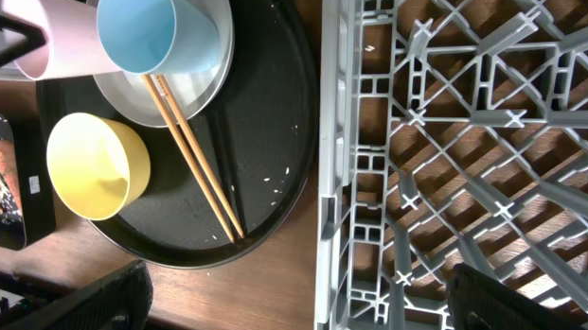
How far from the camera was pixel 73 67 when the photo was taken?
0.897 ft

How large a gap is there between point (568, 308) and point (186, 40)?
1.264 ft

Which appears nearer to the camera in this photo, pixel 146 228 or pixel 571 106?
pixel 571 106

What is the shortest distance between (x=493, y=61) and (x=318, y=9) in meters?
0.154

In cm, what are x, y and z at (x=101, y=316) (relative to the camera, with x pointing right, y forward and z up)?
(-4.5, 7.2, -3.6)

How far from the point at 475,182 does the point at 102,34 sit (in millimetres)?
325

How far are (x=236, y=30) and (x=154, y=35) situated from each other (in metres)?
0.077

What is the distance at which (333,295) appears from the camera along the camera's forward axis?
0.237 metres

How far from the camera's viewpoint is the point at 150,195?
0.377 meters

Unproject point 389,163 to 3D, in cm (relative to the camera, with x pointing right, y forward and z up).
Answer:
(8.5, 27.1, 0.2)

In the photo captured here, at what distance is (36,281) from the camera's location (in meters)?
0.478

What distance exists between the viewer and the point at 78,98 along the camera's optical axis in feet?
1.278

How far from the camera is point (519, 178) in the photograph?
9.95 inches

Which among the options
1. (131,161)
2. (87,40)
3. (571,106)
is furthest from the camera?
(131,161)

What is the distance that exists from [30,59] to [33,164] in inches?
7.90

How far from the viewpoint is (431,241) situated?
28.3cm

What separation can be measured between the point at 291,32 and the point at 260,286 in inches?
10.85

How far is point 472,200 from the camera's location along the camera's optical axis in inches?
10.44

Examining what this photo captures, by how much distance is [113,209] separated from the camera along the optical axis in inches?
13.92

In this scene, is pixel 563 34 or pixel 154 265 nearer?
pixel 563 34

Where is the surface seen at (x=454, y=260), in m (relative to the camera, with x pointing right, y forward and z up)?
(0.142, 0.270, -0.085)

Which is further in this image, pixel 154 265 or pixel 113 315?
pixel 154 265

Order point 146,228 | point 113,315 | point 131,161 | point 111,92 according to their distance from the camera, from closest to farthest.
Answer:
point 113,315, point 131,161, point 111,92, point 146,228
